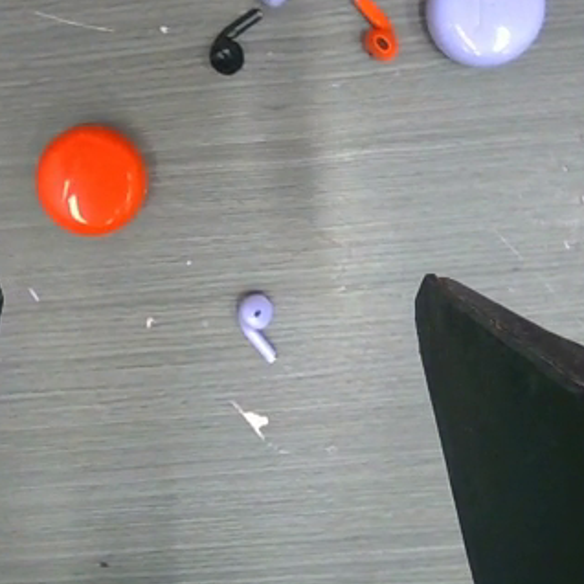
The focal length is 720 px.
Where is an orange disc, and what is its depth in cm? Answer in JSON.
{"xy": [90, 173], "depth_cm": 31.2}
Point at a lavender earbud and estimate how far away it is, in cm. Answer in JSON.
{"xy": [254, 305], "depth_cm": 32.8}
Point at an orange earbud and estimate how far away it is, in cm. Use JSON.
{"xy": [381, 43], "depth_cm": 31.5}
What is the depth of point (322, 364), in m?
0.338
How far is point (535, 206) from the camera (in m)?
0.327
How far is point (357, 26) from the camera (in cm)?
32.2
